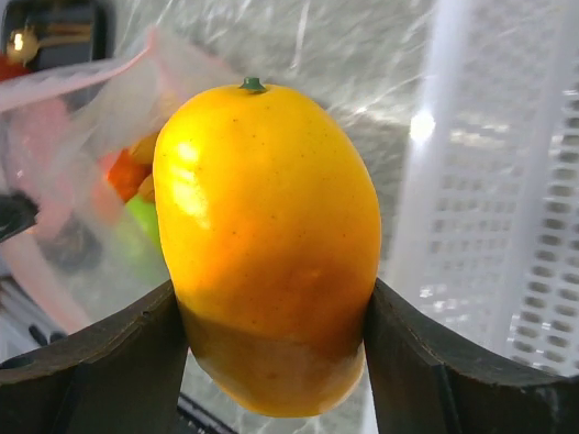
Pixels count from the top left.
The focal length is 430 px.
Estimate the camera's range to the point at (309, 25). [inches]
13.5 inches
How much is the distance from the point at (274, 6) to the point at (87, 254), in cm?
25.5 centimetres
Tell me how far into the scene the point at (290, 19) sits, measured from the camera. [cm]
35.4 centimetres
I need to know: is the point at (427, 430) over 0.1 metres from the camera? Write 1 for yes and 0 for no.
0
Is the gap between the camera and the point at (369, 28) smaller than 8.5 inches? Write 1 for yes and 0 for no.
0
